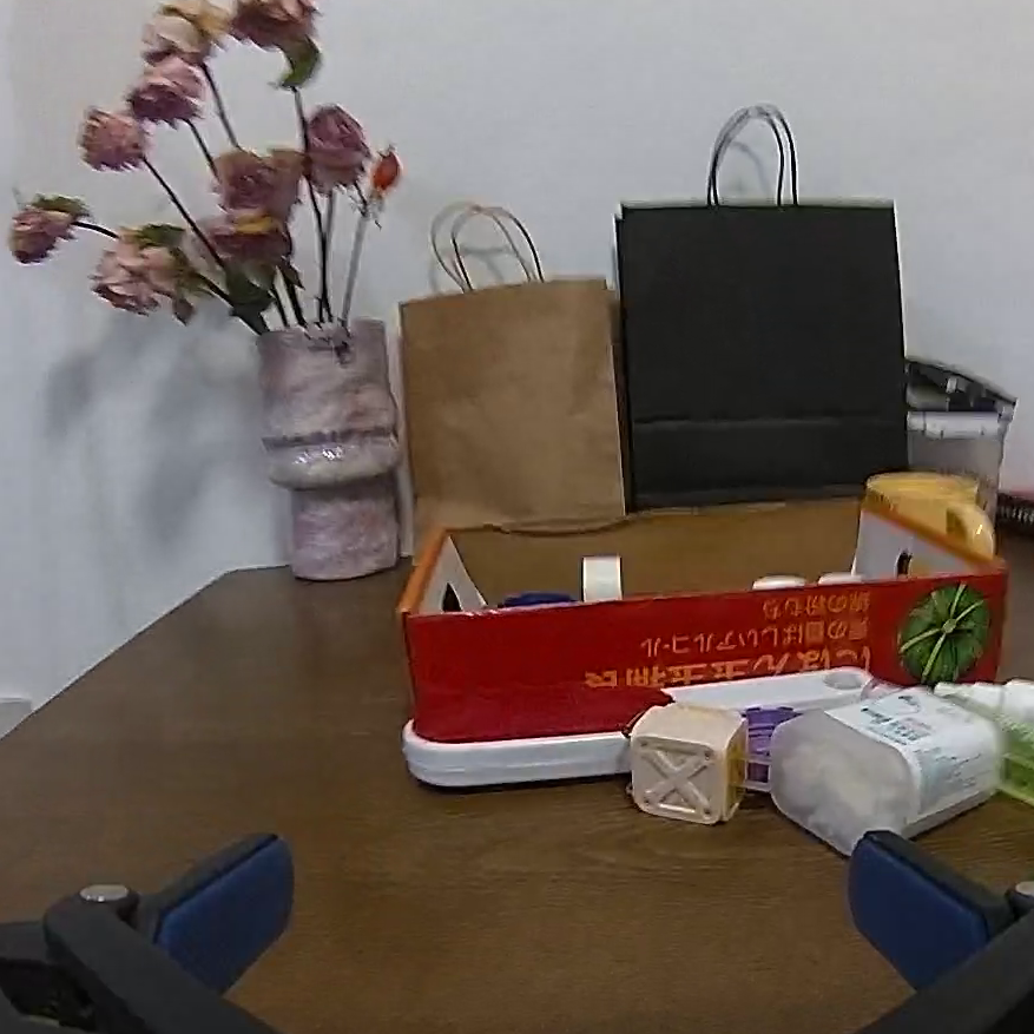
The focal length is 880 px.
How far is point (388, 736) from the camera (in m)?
0.472
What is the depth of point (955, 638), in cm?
45.5
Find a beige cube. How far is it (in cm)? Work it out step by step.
Pixel: (685, 749)
Edges: (629, 756), (744, 769)
Apparent span = √((744 − 629)² + (769 − 756)²) = 116 px
Actual span ≈ 4.9 cm
Distance from the camera = focal length × actual span / apparent span = 880 × 4.9 / 116 = 37.2 cm
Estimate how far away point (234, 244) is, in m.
0.639
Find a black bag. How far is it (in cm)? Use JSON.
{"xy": [764, 334], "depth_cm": 73.7}
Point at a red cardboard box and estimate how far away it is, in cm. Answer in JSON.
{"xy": [561, 669], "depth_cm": 44.7}
